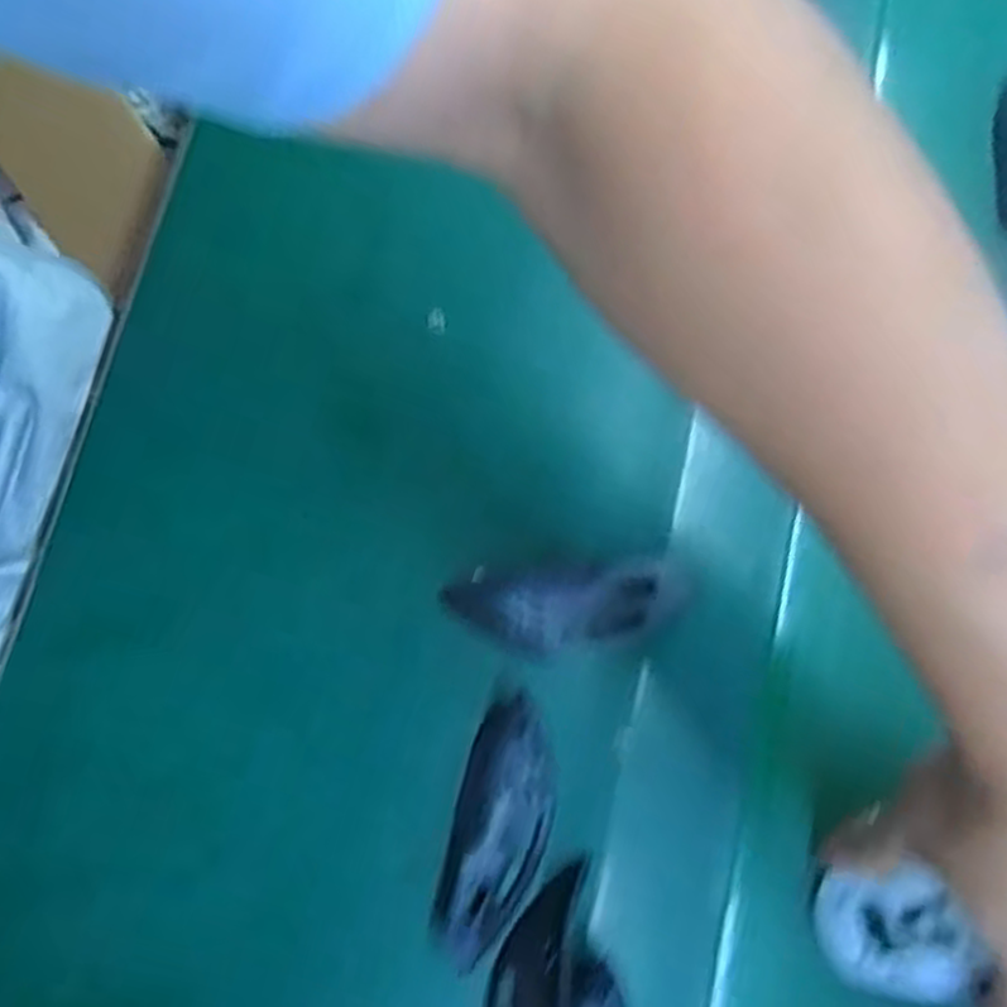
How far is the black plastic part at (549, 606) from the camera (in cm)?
36.9
